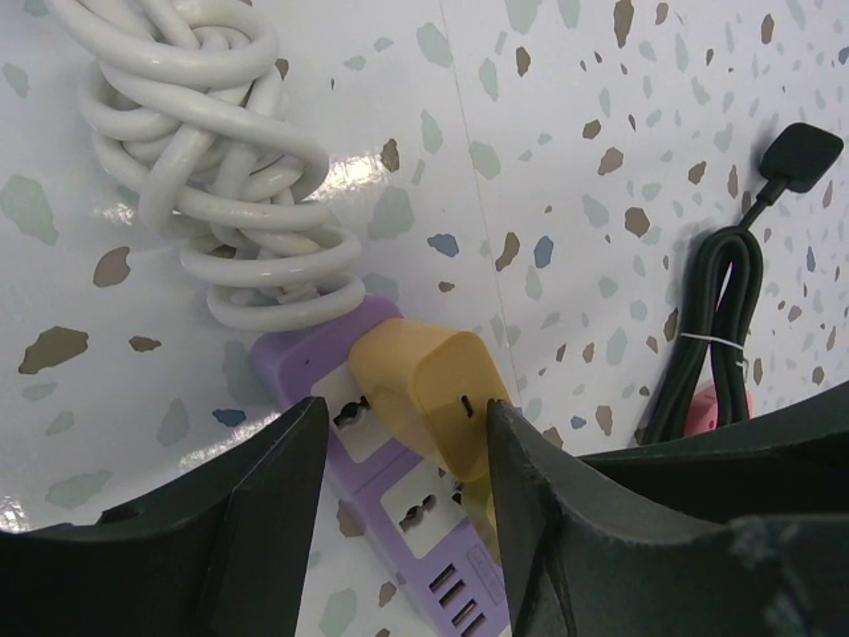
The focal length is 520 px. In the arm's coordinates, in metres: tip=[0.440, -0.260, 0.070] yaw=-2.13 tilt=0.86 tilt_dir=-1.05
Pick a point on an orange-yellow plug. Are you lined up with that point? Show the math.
Orange-yellow plug: pixel (431, 385)
Going straight down, the gripper lands at: (404, 408)
Gap right in the picture ≈ 0.004 m
Gap up in the picture ≈ 0.009 m
Picture right, in the arm's axes = (cos(yaw), sin(yaw)) = (cos(-2.13), sin(-2.13)) = (-0.531, -0.848)
Picture up, in the arm's axes = (-sin(yaw), cos(yaw)) = (0.848, -0.531)
Move = gap right · picture right + gap up · picture up = 0.004 · (-0.531, -0.848) + 0.009 · (0.848, -0.531) = (0.006, -0.008) m
Goal = tip + move = (0.440, -0.260) + (0.006, -0.008) = (0.446, -0.268) m
Length of the move = √(0.006² + (-0.008)²) = 0.010 m
Lined up (within 0.02 m)? 0.010 < 0.02, so yes
